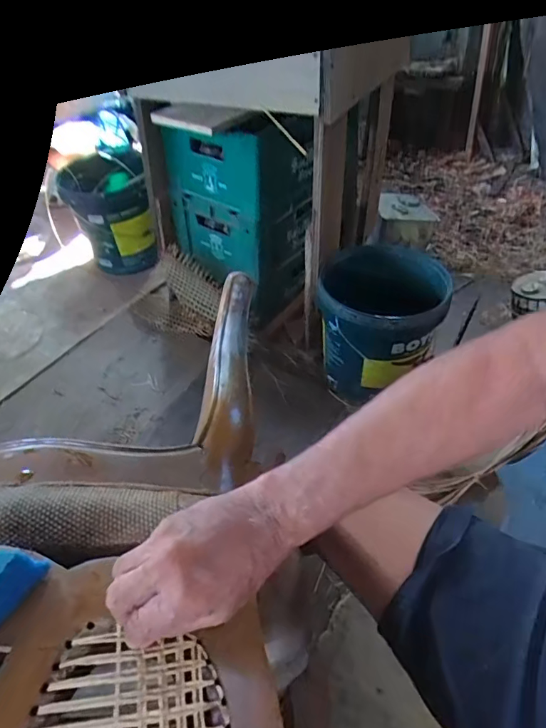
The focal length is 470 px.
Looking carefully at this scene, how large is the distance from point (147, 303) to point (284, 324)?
45.3 cm

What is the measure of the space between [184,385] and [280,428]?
0.952ft

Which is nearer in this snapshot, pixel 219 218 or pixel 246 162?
pixel 246 162

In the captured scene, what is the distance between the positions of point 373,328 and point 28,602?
80.7 cm

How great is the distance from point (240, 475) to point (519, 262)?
155.4 cm

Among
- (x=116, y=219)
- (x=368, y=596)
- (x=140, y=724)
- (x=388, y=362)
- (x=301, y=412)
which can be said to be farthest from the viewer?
(x=116, y=219)

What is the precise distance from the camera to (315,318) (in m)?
1.286

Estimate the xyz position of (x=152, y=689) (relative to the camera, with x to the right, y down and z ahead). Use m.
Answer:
(-0.086, 0.232, 0.332)

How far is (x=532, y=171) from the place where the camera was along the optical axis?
83.46 inches

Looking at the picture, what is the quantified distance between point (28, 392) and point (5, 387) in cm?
6.3

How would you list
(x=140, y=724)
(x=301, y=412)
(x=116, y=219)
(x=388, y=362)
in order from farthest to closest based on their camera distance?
(x=116, y=219) > (x=301, y=412) > (x=388, y=362) > (x=140, y=724)

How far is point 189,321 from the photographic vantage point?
140.3cm

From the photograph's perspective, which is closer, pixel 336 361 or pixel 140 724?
pixel 140 724

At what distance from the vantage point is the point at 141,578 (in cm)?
31.2

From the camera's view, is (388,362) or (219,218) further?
(219,218)

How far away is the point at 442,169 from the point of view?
255.0cm

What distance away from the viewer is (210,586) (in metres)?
0.304

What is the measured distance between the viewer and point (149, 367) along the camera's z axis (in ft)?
4.321

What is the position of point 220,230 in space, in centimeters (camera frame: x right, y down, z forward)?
(-14.3, -36.4, 126.8)

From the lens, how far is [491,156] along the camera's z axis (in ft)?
8.142

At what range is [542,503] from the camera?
2.537ft

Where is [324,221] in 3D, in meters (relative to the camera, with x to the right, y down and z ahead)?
(0.141, -0.388, 1.270)

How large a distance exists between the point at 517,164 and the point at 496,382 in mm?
2358
